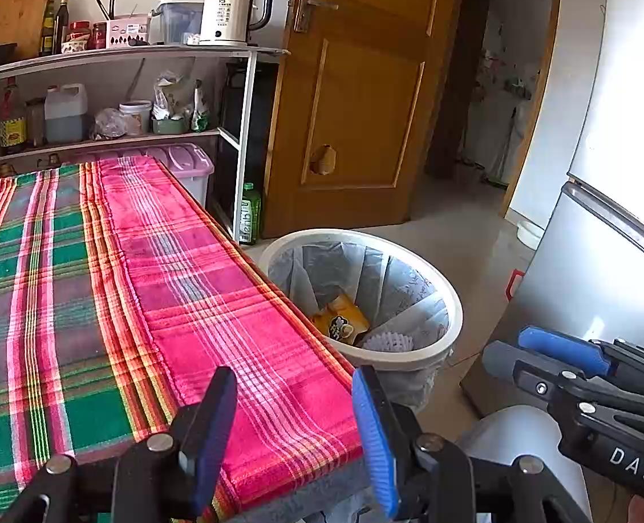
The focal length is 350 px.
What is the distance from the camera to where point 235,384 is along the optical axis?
0.11 metres

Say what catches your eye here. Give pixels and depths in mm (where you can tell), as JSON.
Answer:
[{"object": "grey fridge", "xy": [600, 280]}, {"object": "kettle", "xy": [229, 12], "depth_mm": 789}, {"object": "white trash bin", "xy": [453, 311], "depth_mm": 382}, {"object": "metal shelf", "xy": [246, 132], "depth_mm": 1025}, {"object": "white foam net", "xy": [390, 343]}]

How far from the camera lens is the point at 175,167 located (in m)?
1.03

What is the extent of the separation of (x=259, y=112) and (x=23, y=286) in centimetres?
112.5

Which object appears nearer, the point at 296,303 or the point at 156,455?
the point at 156,455

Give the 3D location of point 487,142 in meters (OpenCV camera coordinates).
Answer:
(1.659, -1.192, 3.089)

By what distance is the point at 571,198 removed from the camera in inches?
22.00

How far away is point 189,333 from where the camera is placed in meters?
0.22

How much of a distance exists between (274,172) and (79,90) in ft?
2.59

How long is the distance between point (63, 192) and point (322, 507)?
0.46m

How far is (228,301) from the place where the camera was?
25.9 centimetres

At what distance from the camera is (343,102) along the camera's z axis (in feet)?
4.03

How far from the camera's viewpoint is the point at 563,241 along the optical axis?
58.6 cm

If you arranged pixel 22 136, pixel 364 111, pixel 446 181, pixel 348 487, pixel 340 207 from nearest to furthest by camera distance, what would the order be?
pixel 348 487
pixel 22 136
pixel 364 111
pixel 340 207
pixel 446 181

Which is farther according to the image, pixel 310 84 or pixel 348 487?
pixel 310 84

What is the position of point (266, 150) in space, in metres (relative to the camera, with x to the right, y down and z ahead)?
(-0.196, -0.405, 1.226)

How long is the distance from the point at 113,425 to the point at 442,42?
5.550 feet

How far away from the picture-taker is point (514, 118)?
10.238 ft
